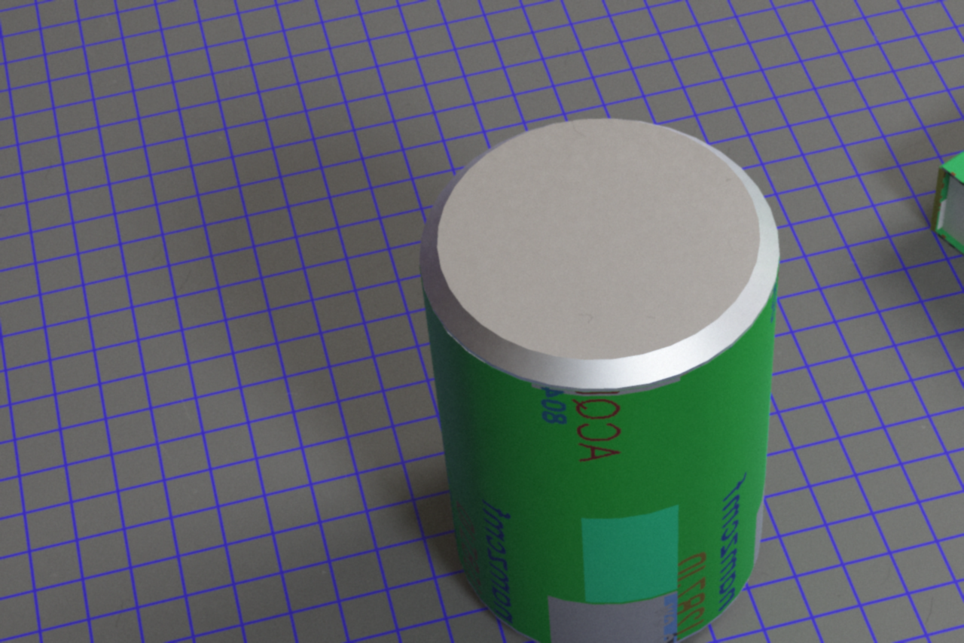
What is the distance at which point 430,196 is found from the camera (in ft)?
1.96

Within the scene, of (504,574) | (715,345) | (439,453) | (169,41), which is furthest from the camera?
(169,41)

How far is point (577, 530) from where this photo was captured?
45.7cm

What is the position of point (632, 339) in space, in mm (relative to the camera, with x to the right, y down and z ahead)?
(29, 4, 420)

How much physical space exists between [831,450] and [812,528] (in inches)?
0.94

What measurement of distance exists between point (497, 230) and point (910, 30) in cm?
23.3

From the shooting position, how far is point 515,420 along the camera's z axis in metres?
0.43

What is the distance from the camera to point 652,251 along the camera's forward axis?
17.09 inches

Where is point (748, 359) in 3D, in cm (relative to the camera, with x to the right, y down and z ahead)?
(5.4, 0.8, 43.4)

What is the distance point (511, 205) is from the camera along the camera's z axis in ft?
1.46

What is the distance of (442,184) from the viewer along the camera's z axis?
60.1cm

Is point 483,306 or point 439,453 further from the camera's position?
point 439,453

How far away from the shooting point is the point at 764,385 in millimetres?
453

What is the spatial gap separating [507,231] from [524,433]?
42 mm

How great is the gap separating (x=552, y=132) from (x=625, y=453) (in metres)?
0.07

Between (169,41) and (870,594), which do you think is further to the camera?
(169,41)

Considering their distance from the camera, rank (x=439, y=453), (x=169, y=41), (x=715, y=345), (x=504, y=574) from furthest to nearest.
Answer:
(x=169, y=41) > (x=439, y=453) > (x=504, y=574) > (x=715, y=345)

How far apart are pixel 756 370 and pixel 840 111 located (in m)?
0.19

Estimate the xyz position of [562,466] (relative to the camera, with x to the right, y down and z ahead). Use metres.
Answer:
(0.017, 0.030, 0.440)

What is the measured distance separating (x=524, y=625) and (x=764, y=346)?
0.10 metres

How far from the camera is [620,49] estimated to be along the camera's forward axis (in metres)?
0.63

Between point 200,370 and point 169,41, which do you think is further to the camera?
point 169,41

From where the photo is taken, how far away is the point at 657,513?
45.4 cm
